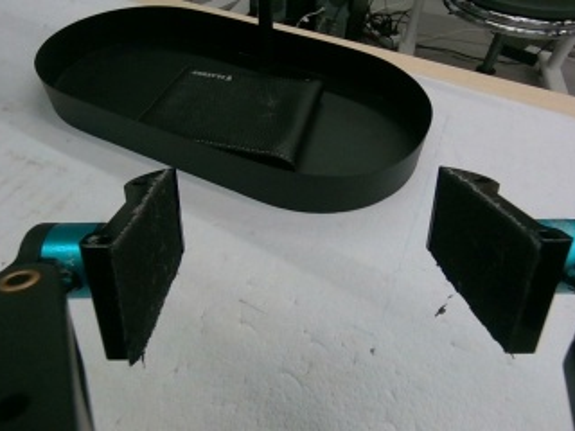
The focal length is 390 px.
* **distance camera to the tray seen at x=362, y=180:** 8.4 inches
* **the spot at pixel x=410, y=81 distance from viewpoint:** 11.0 inches
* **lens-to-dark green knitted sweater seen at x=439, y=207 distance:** no dark green knitted sweater in view
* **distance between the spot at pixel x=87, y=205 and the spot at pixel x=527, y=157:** 11.5 inches
